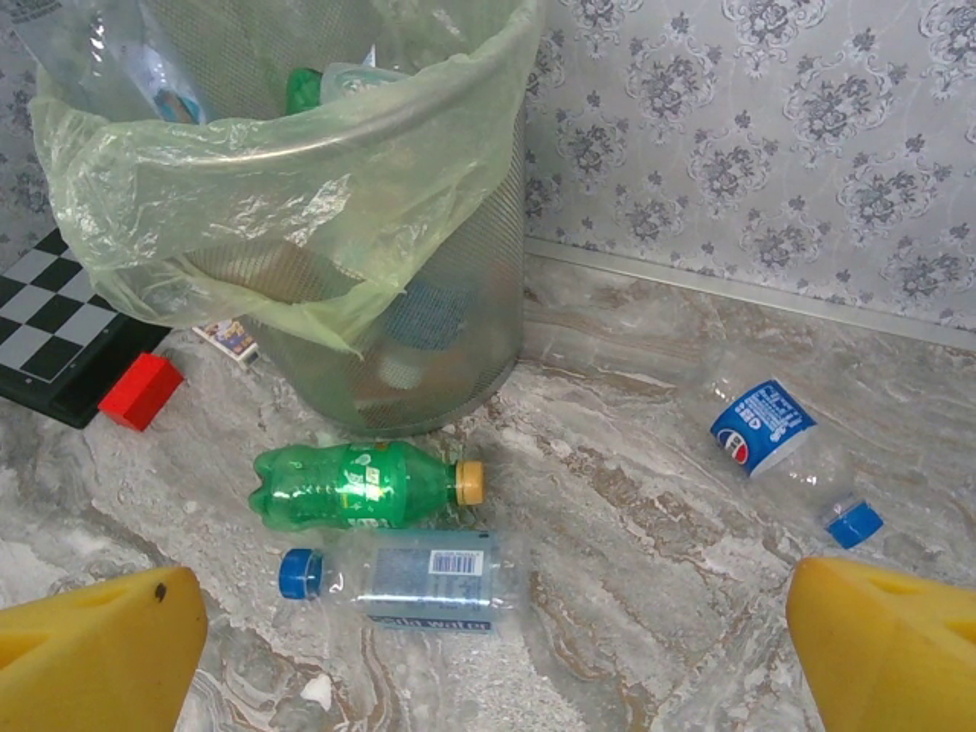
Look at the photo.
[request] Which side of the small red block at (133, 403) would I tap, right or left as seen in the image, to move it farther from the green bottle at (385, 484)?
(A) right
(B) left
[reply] (A) right
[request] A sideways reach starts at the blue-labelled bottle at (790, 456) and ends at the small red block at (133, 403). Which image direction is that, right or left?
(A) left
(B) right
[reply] (A) left
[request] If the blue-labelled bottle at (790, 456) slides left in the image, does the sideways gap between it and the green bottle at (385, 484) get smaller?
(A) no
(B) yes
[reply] (B) yes
